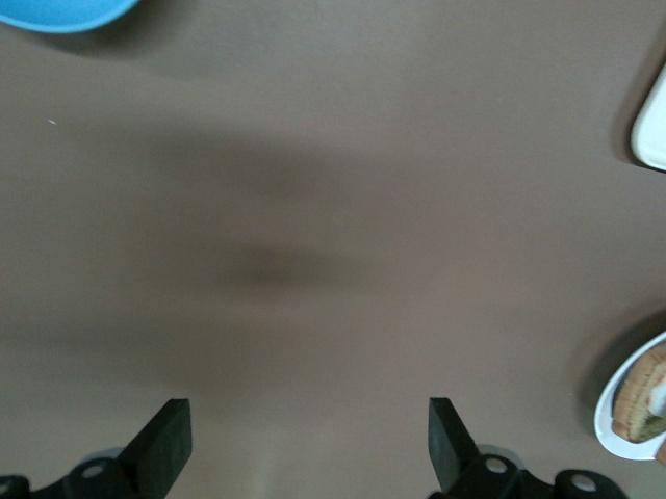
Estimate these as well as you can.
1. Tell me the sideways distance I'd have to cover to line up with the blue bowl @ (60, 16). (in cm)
left: 14.6 centimetres
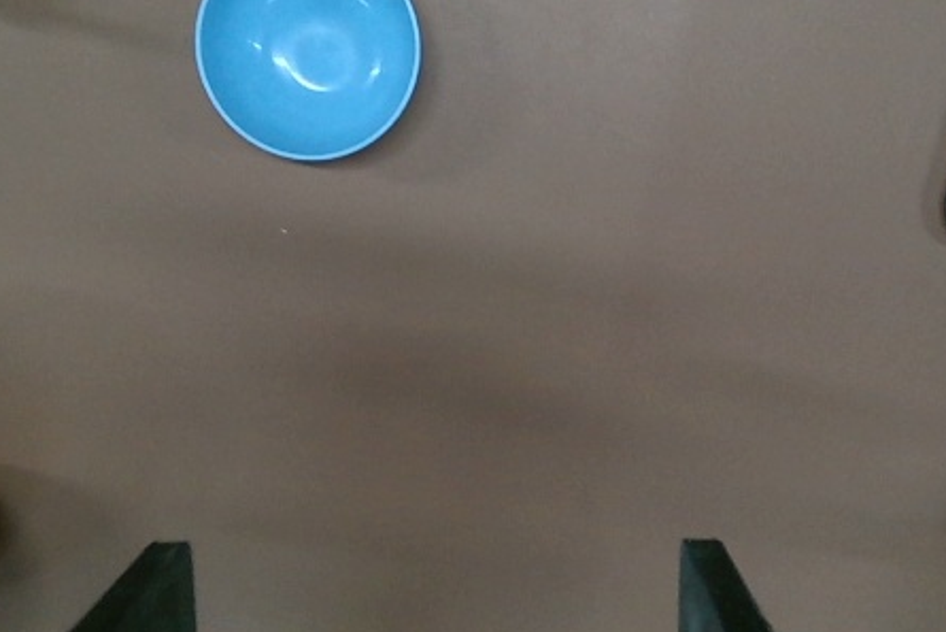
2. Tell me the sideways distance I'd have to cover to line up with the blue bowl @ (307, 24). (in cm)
left: 10.9 centimetres
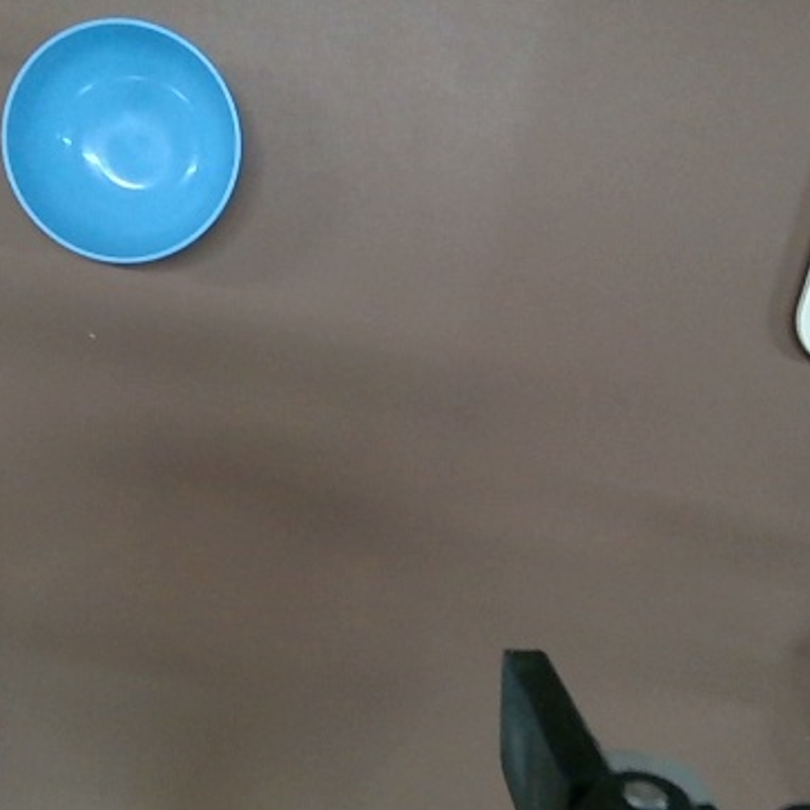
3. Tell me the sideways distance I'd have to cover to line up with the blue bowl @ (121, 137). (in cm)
left: 10.1 centimetres
